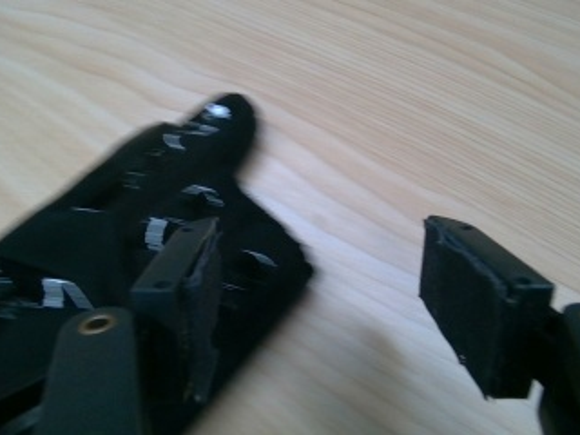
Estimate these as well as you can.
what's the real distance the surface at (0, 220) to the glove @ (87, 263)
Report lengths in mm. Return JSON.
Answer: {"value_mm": 56}
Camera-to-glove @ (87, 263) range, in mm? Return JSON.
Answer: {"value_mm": 121}
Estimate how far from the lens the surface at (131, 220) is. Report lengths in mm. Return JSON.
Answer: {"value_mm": 127}
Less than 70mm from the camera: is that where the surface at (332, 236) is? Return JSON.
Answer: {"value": false}
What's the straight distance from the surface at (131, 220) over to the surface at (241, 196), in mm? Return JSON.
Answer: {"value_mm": 38}
